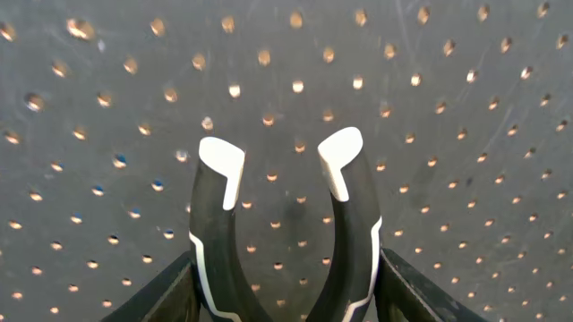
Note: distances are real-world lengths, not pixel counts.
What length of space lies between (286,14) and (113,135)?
83 millimetres

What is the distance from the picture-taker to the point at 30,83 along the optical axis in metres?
0.106

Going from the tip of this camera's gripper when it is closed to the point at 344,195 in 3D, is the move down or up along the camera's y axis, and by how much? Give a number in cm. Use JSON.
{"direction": "up", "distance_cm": 2.7}

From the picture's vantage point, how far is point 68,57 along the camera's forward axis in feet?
0.342

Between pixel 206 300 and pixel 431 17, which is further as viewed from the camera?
pixel 431 17

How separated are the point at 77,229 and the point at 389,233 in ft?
0.497

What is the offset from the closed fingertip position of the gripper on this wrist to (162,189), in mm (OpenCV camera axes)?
(-53, -24, 32)

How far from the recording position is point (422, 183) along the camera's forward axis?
0.143 m

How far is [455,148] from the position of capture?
0.137 m

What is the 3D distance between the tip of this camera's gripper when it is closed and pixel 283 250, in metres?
0.053

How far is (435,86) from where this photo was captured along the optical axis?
0.124 meters

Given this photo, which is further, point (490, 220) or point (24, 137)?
point (490, 220)

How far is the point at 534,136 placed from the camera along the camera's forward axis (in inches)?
5.51

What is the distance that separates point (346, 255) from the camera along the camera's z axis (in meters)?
0.084

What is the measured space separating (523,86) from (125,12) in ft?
0.550

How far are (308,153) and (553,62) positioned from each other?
0.379 feet

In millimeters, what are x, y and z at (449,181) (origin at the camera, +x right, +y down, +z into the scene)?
(85, 10, 144)

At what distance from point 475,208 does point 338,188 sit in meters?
0.118

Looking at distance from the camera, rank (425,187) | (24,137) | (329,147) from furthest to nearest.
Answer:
(425,187), (24,137), (329,147)

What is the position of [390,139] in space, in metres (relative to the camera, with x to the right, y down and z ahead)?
(0.050, -0.010, 0.132)

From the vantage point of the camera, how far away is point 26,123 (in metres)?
0.111

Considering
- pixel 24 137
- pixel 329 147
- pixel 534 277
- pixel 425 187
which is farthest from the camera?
pixel 534 277

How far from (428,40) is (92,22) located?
0.127 metres

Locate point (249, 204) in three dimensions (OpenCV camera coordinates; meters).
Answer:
(-0.015, 0.020, 0.137)

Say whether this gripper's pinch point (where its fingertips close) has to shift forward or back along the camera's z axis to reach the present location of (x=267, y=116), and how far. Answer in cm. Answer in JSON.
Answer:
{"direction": "forward", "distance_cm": 2.5}

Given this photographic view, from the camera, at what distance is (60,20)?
0.100 m

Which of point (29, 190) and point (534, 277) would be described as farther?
point (534, 277)
